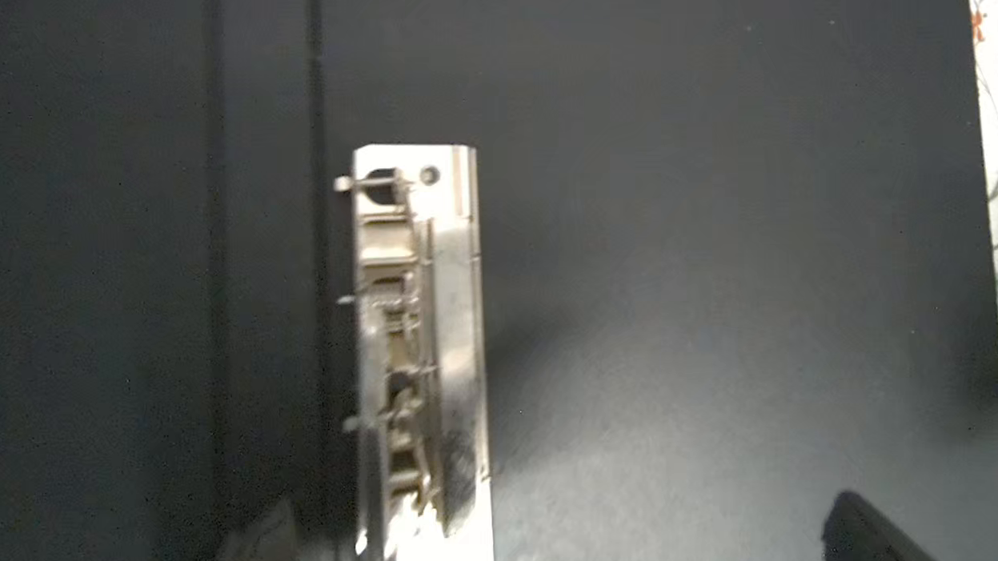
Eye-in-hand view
How big is the gap between the gripper tips and the metal clip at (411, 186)?
A. 135 mm
B. 76 mm
C. 43 mm
B. 76 mm
